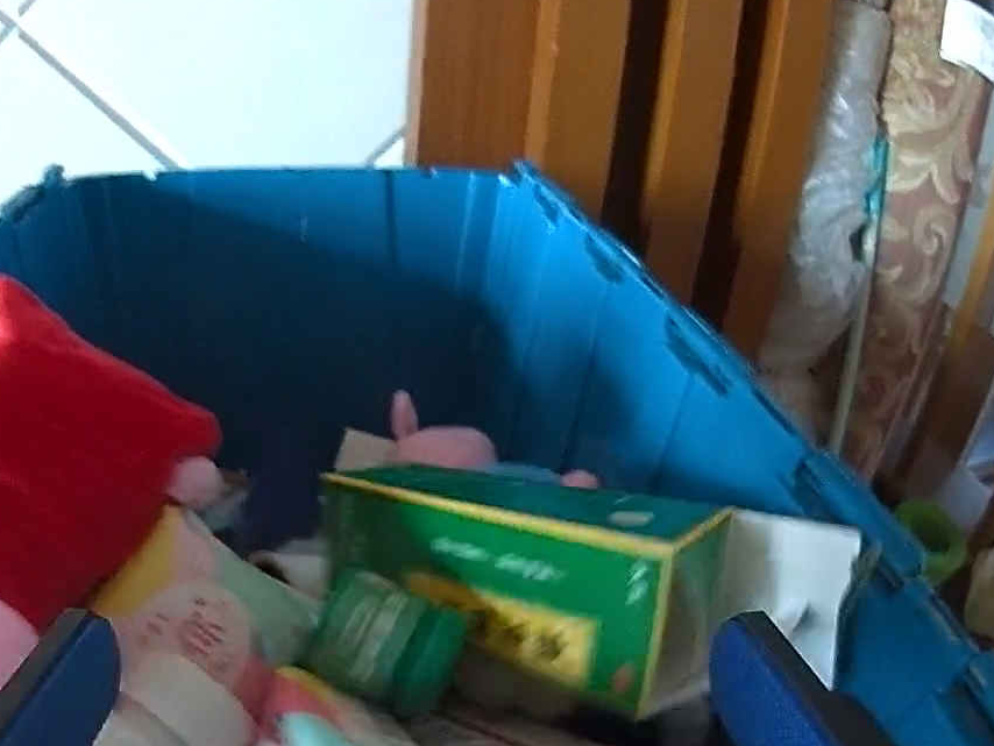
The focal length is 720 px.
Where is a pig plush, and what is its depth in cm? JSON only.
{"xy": [32, 459], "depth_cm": 19.4}
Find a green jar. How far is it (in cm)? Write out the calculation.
Location: (387, 643)
Edge pixels: (322, 614), (451, 676)
Apparent span = sqrt((451 - 322)**2 + (676 - 614)**2) = 143 px
True span ~ 4.9 cm
Depth = focal length * true span / apparent span = 720 * 4.9 / 143 = 24.7 cm
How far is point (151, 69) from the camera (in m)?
0.67
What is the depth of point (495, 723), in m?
0.23
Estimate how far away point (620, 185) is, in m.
0.74
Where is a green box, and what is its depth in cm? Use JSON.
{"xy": [588, 590], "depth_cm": 20.4}
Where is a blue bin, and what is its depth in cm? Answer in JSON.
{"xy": [297, 297], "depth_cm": 59.3}
